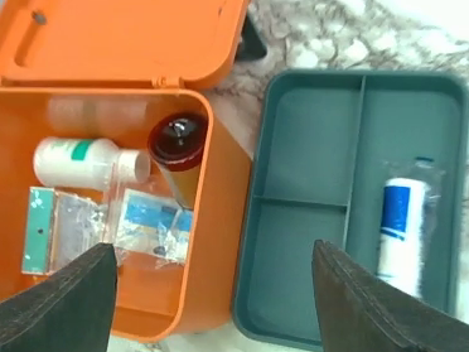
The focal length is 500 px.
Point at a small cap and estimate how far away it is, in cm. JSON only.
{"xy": [133, 162], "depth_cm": 41.7}
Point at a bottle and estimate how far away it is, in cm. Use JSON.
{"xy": [66, 162], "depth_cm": 42.8}
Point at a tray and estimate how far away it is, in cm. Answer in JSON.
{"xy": [334, 126], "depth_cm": 41.1}
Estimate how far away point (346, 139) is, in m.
0.405
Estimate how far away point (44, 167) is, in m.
0.438
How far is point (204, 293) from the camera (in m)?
0.322
